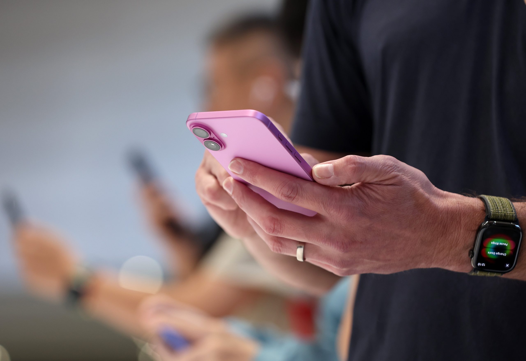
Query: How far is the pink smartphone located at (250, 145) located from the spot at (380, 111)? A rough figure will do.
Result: About 20 cm.
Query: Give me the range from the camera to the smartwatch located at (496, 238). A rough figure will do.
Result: About 45 cm.
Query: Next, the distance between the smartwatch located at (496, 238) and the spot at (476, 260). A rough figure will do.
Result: About 2 cm.
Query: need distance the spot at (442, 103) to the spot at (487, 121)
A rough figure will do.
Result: About 5 cm.
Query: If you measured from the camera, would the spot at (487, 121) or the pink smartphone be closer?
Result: The pink smartphone.
